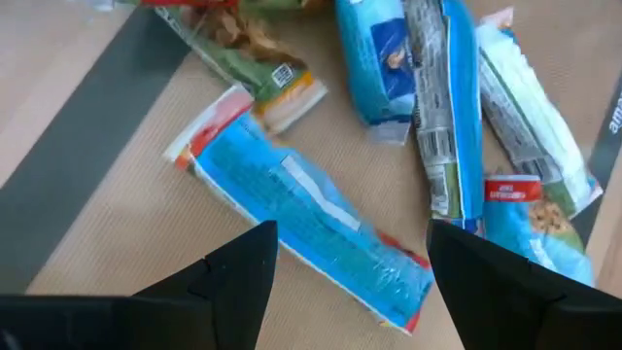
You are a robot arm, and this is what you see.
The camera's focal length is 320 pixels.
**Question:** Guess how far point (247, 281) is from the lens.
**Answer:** Somewhere near 3 inches.

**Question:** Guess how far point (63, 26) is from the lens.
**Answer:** Somewhere near 5 inches.

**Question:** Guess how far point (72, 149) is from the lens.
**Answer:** Somewhere near 5 inches.

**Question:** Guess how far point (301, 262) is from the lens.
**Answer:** Somewhere near 6 inches.

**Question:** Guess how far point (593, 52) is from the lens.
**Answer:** Somewhere near 9 inches.

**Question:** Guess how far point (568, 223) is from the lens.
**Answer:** Somewhere near 6 inches.

